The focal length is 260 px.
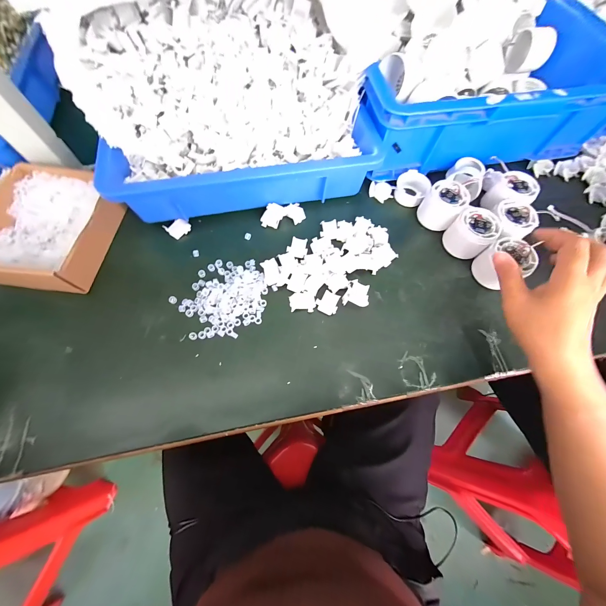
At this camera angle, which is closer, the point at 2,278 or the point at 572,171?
the point at 2,278

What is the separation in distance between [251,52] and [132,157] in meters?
0.229

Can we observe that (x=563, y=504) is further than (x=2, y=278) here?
No

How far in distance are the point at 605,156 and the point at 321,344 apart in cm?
62.1

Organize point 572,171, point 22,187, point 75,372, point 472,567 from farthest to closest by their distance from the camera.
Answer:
point 472,567 → point 572,171 → point 22,187 → point 75,372

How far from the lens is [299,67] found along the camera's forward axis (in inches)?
14.83

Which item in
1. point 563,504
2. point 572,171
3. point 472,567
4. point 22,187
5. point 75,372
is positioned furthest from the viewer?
point 472,567

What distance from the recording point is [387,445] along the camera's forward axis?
0.440 metres

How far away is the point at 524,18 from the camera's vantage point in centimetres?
48.5

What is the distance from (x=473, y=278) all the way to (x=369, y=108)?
0.941 ft

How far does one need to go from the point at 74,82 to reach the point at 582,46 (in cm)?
75.9

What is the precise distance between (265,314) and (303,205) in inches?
7.49

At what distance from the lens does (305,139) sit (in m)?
0.404

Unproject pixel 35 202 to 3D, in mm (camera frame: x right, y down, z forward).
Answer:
(-384, -143, 370)

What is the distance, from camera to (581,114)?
16.00 inches

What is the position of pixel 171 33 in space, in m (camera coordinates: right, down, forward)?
(-0.170, -0.348, 0.333)

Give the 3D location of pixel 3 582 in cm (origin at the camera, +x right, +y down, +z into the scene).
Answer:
(-84.9, 79.3, 73.2)

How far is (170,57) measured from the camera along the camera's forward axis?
0.343 meters

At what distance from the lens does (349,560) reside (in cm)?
29.2

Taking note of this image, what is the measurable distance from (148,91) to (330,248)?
315 millimetres

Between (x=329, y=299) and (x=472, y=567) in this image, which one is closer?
(x=329, y=299)

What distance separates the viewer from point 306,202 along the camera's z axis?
41.6 cm

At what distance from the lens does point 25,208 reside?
0.364 meters
